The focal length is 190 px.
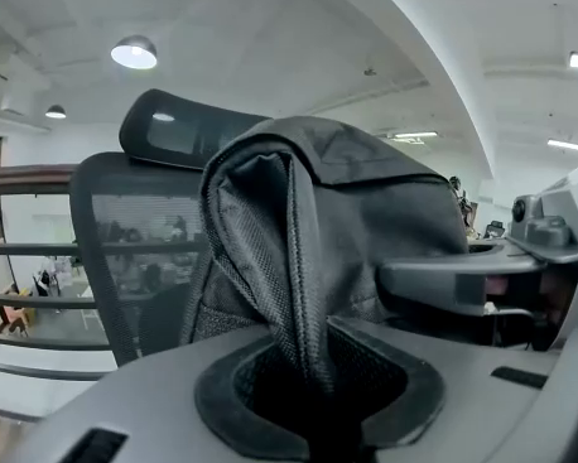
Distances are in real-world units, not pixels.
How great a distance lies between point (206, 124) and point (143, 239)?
264mm

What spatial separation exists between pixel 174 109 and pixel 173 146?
0.265 ft

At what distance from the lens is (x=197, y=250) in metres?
0.37

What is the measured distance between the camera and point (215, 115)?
384mm

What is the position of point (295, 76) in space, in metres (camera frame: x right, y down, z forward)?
(0.070, -3.341, 3.401)

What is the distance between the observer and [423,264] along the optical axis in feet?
0.32

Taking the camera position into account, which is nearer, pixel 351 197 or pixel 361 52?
pixel 351 197

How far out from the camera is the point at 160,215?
327 millimetres

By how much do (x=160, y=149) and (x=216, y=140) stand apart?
0.12m

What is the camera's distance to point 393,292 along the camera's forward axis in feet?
0.37

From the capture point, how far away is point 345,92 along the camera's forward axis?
377.9cm

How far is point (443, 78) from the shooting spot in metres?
1.06

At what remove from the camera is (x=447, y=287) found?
8.3 cm

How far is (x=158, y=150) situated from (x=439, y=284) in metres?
0.44

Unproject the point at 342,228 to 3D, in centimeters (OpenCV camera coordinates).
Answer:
(3.6, -0.2, 12.5)

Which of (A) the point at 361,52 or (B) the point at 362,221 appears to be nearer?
(B) the point at 362,221

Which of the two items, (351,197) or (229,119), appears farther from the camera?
(229,119)

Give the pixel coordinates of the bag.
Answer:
(270, 273)
